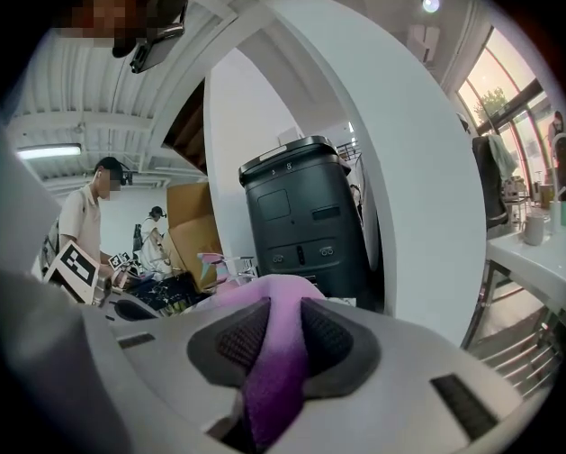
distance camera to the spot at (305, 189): 56.2cm
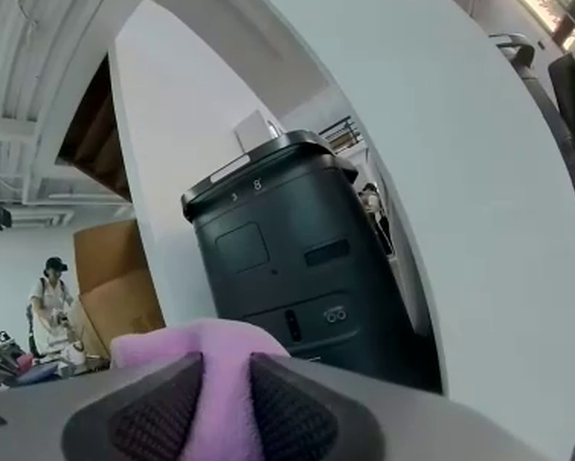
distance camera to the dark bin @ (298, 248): 60.9cm
